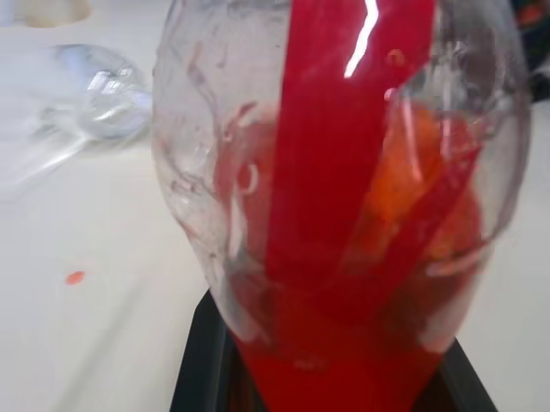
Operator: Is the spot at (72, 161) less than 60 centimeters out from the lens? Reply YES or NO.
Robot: YES
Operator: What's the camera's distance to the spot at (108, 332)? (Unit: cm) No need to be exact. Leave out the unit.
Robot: 16
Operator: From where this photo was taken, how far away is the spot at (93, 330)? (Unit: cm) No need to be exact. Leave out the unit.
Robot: 16
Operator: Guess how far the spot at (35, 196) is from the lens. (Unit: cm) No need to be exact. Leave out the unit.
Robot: 23
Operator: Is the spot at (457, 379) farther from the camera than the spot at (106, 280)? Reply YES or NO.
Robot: NO
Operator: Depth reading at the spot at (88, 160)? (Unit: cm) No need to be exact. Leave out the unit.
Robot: 26
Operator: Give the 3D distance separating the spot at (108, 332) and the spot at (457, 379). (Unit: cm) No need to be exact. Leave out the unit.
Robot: 15
